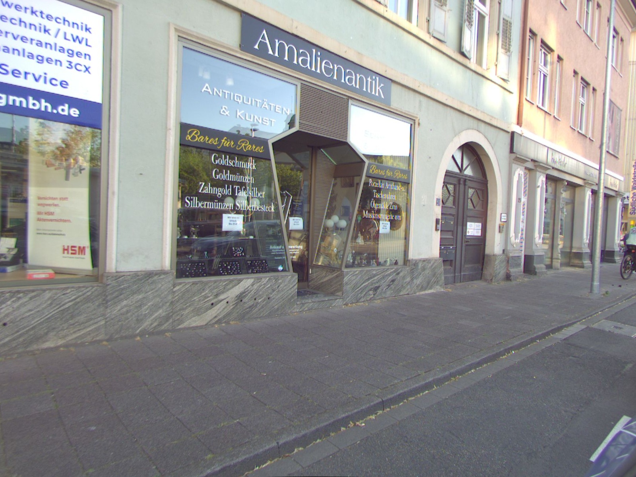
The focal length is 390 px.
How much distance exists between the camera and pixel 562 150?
12.5 metres

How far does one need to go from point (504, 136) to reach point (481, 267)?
326 cm

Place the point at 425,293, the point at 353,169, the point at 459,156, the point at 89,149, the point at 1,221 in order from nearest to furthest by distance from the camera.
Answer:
the point at 89,149, the point at 1,221, the point at 353,169, the point at 425,293, the point at 459,156

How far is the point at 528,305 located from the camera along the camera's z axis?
719cm

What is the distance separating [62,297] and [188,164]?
24.2ft

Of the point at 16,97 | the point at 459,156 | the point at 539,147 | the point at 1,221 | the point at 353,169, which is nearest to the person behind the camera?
the point at 16,97

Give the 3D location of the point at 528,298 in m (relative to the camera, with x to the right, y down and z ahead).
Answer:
(4.17, 1.14, 7.84)

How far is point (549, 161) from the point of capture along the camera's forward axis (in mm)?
11719

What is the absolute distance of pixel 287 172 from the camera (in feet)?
39.4

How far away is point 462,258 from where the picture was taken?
951 cm

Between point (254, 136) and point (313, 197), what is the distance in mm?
2056

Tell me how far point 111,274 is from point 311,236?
140 inches

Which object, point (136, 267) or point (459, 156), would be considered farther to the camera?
point (459, 156)

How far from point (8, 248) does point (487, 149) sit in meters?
9.45

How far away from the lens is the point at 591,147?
14945mm

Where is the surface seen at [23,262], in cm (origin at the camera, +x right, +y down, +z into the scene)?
(-340, 27, 454)

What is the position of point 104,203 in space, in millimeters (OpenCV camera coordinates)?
(-2228, -351, 4117)

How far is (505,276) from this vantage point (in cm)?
1027

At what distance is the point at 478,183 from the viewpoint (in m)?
9.82

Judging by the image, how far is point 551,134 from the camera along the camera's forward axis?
1208cm

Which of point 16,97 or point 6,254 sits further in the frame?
point 6,254

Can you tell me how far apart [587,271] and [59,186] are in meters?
14.5
